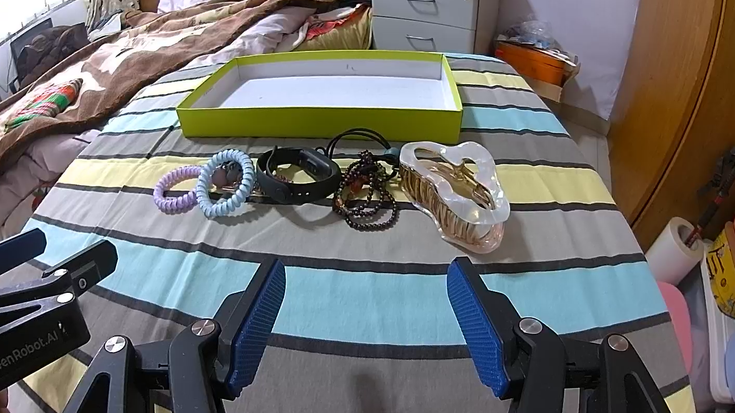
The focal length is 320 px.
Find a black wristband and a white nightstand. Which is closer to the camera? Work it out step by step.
Black wristband: at (321, 168), depth ≈ 23.4 cm
White nightstand: at (419, 10), depth ≈ 97.0 cm
Depths: 23.4 < 97.0
Closer to the camera: black wristband
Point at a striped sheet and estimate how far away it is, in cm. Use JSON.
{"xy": [367, 405], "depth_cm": 12.4}
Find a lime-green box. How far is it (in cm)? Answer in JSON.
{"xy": [301, 95], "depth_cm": 35.1}
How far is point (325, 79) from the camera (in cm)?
38.5
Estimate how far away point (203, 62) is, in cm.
66.3
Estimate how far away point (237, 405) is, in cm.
12.0
